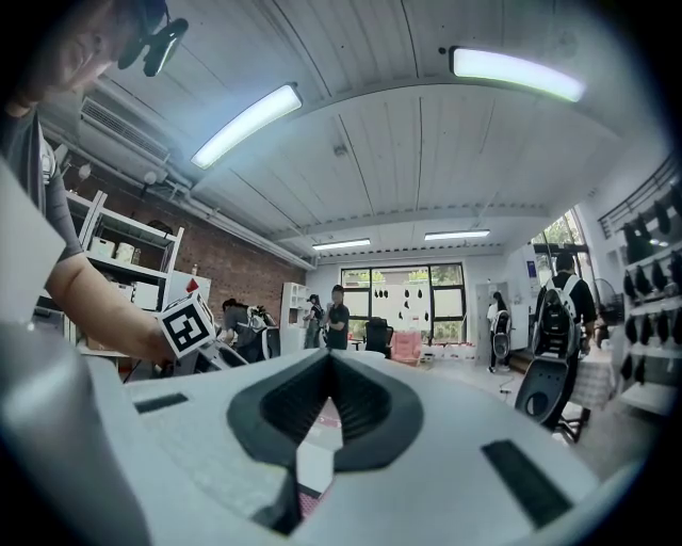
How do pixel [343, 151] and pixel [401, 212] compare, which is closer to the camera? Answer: Pixel [343, 151].
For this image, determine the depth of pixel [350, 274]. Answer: Around 16 feet.
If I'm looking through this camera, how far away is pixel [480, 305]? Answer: Around 9 feet.
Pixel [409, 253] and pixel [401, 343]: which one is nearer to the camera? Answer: Pixel [401, 343].
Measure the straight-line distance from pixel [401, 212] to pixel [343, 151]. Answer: Around 5 feet.
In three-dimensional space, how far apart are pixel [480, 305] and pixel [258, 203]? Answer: Around 16 feet.
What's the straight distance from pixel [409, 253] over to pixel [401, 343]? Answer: Around 8 feet.
